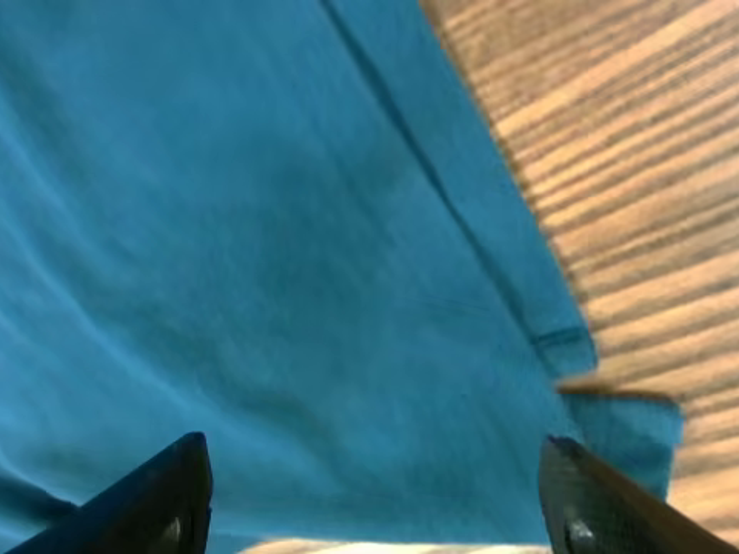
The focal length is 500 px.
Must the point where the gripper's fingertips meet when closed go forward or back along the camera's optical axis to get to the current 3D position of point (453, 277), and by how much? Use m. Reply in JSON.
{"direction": "forward", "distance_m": 0.035}

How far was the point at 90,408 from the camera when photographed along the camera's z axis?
0.653 feet

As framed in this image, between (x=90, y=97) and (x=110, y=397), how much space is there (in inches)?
4.29

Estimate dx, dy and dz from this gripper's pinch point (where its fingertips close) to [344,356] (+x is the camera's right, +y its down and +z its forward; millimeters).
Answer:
(-11, -11, 55)

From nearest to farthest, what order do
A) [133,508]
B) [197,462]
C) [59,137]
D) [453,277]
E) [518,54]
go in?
[133,508] < [197,462] < [518,54] < [453,277] < [59,137]

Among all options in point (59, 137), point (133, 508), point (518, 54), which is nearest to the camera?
point (133, 508)

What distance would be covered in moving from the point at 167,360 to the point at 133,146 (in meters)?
0.07

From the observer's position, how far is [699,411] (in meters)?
0.12

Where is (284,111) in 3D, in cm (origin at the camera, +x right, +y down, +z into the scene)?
(-2.2, -4.4, 13.2)

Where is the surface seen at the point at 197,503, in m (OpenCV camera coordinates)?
(-0.030, 0.040, 0.088)

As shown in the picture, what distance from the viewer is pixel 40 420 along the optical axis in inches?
8.37

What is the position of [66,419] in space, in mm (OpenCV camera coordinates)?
(-123, 58, 206)

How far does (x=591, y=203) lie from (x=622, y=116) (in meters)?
0.02

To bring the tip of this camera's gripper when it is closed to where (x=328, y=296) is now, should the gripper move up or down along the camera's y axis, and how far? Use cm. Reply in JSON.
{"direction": "up", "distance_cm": 2.9}

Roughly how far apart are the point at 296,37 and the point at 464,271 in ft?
0.24

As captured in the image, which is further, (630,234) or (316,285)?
(316,285)

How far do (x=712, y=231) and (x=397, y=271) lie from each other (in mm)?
74

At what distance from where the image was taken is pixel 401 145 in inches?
4.88

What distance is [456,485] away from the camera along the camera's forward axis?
15.0 centimetres

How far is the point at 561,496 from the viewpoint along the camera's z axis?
84 mm

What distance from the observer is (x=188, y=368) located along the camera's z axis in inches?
6.79

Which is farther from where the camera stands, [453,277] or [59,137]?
[59,137]

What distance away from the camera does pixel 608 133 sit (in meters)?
0.11

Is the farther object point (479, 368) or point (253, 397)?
point (253, 397)

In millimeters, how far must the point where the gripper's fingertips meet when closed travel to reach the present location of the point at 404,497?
74

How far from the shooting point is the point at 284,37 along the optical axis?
12.6 centimetres

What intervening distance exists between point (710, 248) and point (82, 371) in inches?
8.23
